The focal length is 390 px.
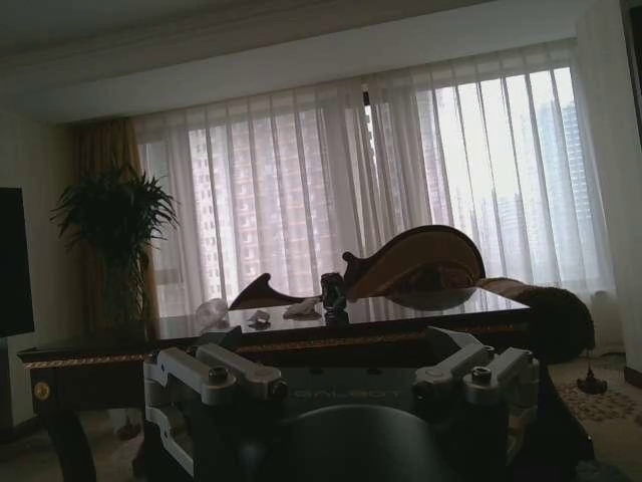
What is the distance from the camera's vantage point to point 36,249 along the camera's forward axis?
286.3cm

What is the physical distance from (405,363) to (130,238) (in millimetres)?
2270

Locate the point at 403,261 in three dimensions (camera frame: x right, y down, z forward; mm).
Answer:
(526, 111, 2378)

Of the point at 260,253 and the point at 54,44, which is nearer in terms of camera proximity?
the point at 54,44

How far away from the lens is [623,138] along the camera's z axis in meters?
2.102

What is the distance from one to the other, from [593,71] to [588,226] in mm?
1104

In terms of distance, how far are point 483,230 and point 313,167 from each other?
4.577ft

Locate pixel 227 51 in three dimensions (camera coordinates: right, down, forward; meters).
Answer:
(-0.535, -1.143, 2.328)

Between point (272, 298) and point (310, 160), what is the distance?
1222 mm

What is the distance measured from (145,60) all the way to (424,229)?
201.0 cm

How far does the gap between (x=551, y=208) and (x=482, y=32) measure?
134.9cm

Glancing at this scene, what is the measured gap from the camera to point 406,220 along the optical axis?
304.9 cm

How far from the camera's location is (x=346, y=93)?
313.5cm

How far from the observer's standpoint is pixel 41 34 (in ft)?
7.701

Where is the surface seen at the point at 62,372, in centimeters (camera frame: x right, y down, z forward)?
(-61.6, 31.2, 94.0)

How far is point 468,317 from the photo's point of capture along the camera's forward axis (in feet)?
2.559

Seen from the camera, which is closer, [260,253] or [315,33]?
[315,33]

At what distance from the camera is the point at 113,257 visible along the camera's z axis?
2.565m

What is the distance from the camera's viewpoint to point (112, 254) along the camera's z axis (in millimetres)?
2562

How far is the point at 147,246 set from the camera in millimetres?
3266
